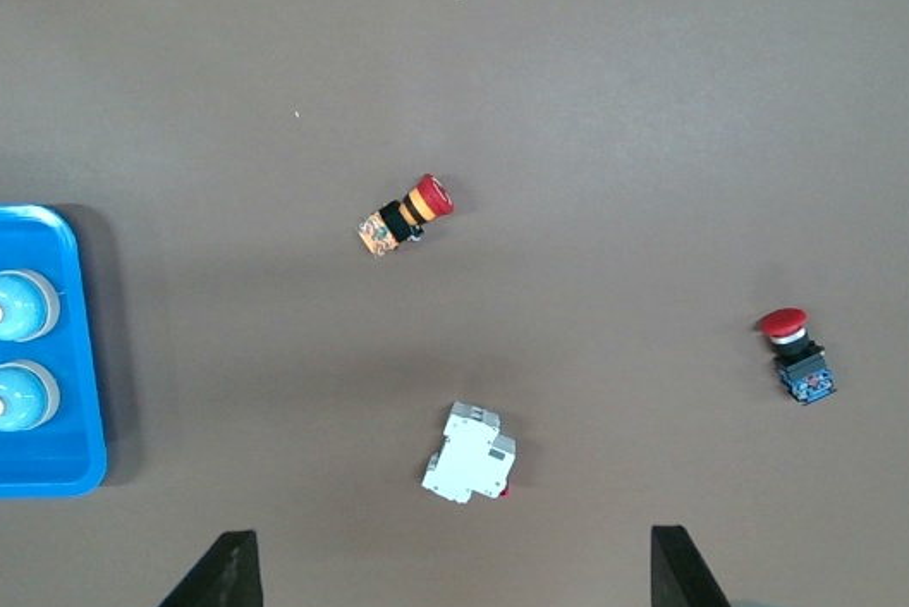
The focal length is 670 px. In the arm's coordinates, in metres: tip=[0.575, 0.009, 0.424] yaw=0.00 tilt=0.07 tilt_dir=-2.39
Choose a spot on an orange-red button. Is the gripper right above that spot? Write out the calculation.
Orange-red button: at (406, 215)
Spot straight below the gripper: (506, 287)
Gap right in the image ≈ -0.081 m
Gap up in the image ≈ 0.064 m
Image right, in the arm's axes = (cos(yaw), sin(yaw)) = (cos(0.00), sin(0.00)) = (1.000, 0.000)
Image up, in the arm's axes = (-sin(yaw), cos(yaw)) = (0.000, 1.000)
Move = gap right × image right + gap up × image up = -0.081 × (1.000, 0.000) + 0.064 × (0.000, 1.000) = (-0.081, 0.064) m
Target = tip + move = (0.575, 0.009) + (-0.081, 0.064) = (0.494, 0.073) m
Distance to move = √((-0.081)² + 0.064²) = 0.103 m
Lined up (within 0.02 m)? 0.103 ≥ 0.02, so no
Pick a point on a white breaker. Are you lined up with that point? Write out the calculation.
White breaker: at (471, 454)
Spot straight below the gripper: (506, 287)
Gap right in the image ≈ -0.030 m
Gap up in the image ≈ -0.141 m
Image right, in the arm's axes = (cos(yaw), sin(yaw)) = (cos(0.00), sin(0.00)) = (1.000, 0.000)
Image up, in the arm's axes = (-sin(yaw), cos(yaw)) = (0.000, 1.000)
Move = gap right × image right + gap up × image up = -0.030 × (1.000, 0.000) + (-0.141) × (0.000, 1.000) = (-0.030, -0.141) m
Target = tip + move = (0.575, 0.009) + (-0.030, -0.141) = (0.545, -0.132) m
Distance to move = √((-0.030)² + (-0.141)²) = 0.144 m
Lined up (within 0.02 m)? 0.144 ≥ 0.02, so no
